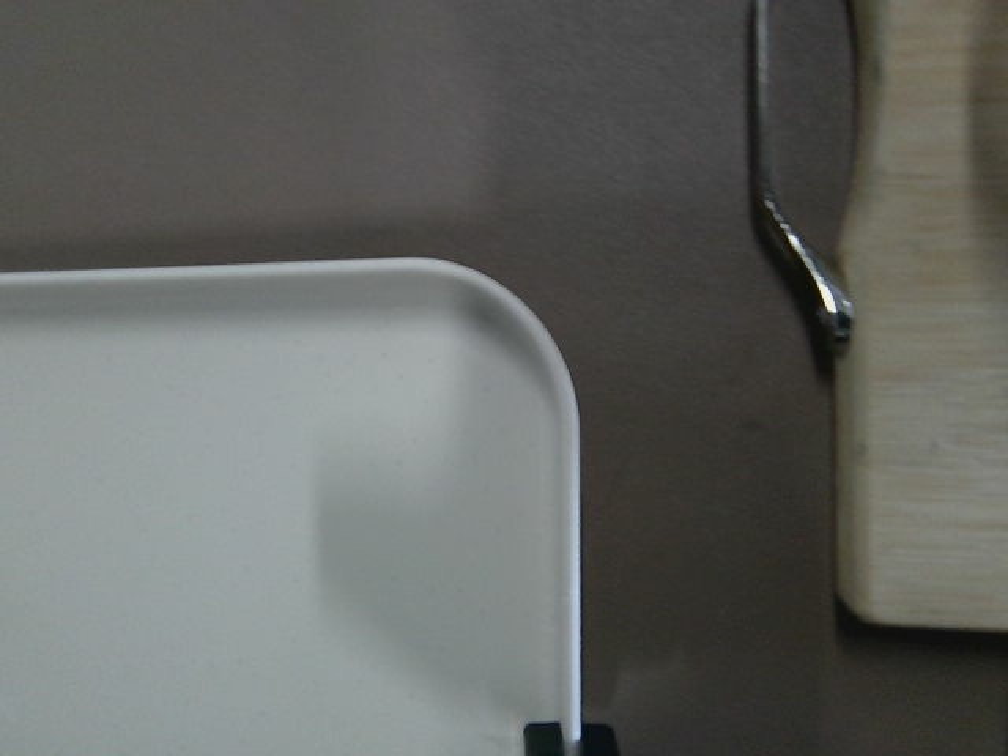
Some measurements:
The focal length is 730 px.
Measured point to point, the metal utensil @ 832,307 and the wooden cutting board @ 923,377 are twenty-three millimetres apart.
